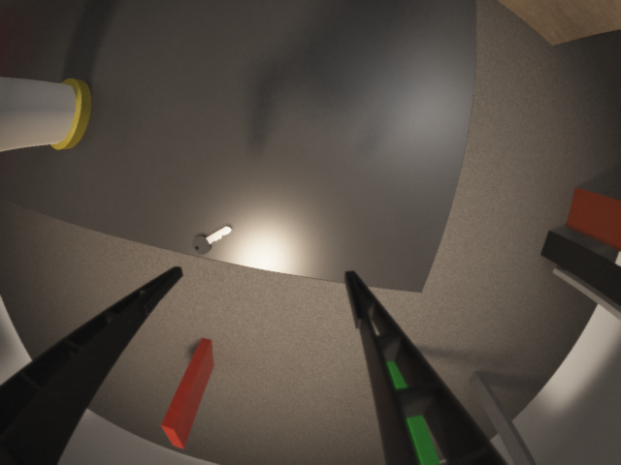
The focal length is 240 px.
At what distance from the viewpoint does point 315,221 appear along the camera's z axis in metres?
0.223

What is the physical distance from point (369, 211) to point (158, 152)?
8.39 inches

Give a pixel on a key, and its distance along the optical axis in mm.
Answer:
[207,241], 224 mm

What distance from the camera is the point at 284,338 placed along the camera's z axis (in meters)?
1.376

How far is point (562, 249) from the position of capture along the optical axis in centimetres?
104.2

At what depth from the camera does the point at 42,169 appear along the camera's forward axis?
0.189 metres

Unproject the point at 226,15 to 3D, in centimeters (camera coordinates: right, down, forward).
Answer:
(-8.0, -20.9, 15.7)

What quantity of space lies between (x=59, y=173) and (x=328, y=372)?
172.3 cm

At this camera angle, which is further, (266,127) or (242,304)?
(242,304)

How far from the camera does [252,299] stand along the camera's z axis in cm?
128.6

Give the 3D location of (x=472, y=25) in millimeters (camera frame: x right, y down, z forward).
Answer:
(178, -228, 155)

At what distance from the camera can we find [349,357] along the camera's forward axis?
1.442 metres

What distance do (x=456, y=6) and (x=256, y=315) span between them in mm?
1455

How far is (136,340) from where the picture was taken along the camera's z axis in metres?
1.420

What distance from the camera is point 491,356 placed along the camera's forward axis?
155.9cm

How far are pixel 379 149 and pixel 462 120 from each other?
9.8 centimetres

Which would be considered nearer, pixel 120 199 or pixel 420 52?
pixel 420 52

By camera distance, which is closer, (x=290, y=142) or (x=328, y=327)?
(x=290, y=142)
